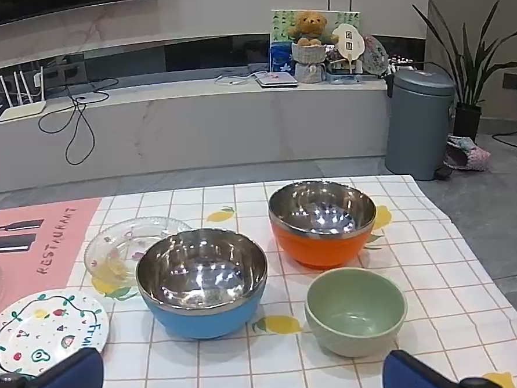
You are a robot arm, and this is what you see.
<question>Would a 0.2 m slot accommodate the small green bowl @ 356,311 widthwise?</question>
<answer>Yes</answer>
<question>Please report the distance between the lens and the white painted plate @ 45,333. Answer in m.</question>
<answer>Approx. 0.436 m</answer>
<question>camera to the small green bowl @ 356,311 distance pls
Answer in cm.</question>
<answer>Approx. 44.1 cm</answer>
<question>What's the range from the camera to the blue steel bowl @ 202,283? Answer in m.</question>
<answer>Approx. 0.453 m</answer>
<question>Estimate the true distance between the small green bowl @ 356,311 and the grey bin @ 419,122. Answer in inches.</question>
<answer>Approx. 51.2 in</answer>
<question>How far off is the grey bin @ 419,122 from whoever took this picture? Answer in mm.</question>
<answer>Approx. 1498 mm</answer>
